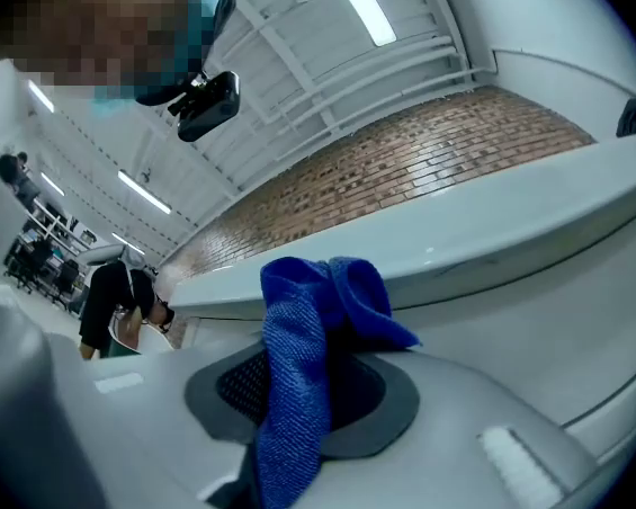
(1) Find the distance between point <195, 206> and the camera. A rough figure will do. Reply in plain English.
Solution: Point <195, 206> lies at roughly 2.80 m from the camera.
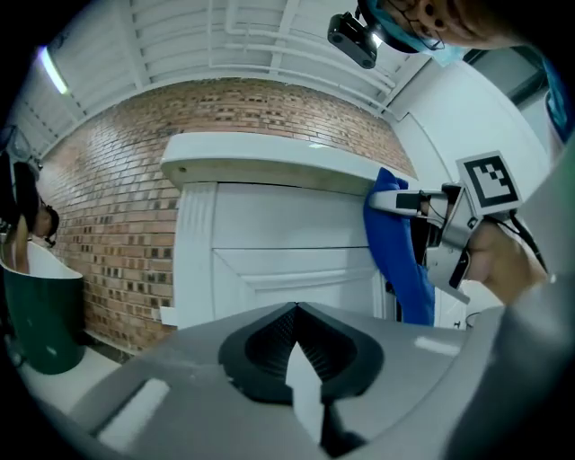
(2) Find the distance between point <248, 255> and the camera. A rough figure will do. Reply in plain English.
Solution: Point <248, 255> lies at roughly 0.16 m from the camera.
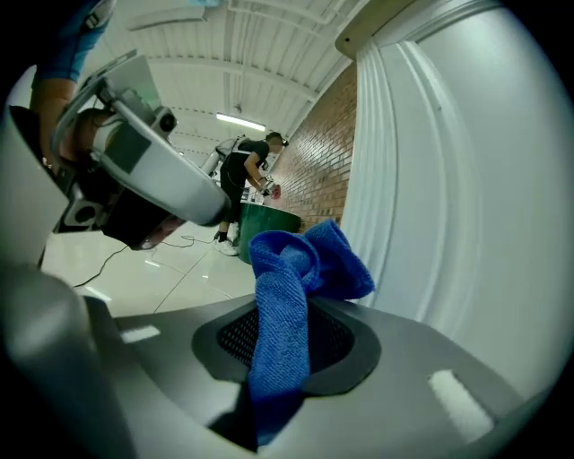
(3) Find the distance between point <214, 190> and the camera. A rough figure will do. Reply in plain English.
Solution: Point <214, 190> lies at roughly 0.07 m from the camera.
